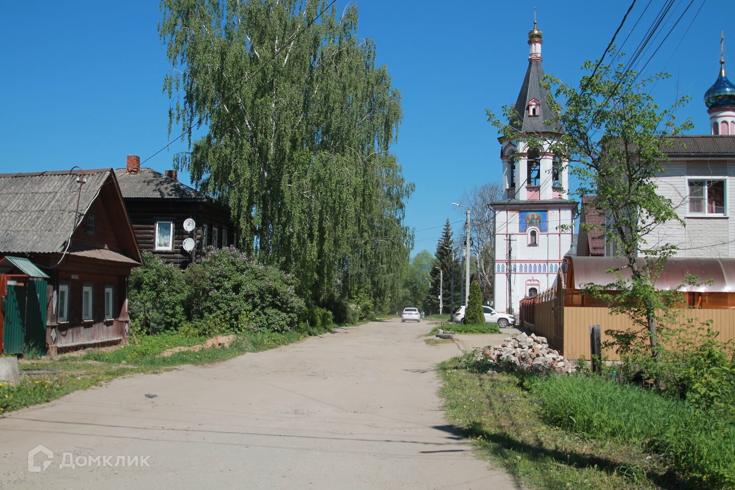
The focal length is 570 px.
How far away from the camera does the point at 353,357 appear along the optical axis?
18891 millimetres

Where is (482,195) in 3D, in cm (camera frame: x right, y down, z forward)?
(1237, -536, 6103)

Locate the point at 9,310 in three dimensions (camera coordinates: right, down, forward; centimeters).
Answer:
(-906, 165, 1431)

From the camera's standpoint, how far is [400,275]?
148 feet

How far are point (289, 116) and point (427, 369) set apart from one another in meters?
14.7

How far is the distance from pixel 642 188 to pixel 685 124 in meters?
1.52

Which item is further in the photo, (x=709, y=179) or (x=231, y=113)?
(x=231, y=113)

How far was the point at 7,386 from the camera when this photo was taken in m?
9.31

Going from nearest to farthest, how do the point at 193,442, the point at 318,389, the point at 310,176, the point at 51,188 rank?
1. the point at 193,442
2. the point at 318,389
3. the point at 51,188
4. the point at 310,176

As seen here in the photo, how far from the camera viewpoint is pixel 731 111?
2727cm

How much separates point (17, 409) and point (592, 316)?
14.3 meters

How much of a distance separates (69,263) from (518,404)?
44.5ft

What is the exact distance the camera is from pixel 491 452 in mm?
7203

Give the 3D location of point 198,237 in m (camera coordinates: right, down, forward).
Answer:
(-8.13, -0.36, 27.20)

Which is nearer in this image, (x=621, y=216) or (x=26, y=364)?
(x=621, y=216)

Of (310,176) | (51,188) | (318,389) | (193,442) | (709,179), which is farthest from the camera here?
(310,176)

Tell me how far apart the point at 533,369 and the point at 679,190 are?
1159cm

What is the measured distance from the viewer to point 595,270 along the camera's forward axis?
57.6 ft

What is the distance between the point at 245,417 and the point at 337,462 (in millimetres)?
2875

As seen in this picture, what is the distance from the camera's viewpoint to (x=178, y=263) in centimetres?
2705

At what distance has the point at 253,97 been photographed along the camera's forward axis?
2594 cm

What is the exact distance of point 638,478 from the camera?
19.8 ft

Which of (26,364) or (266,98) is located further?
(266,98)
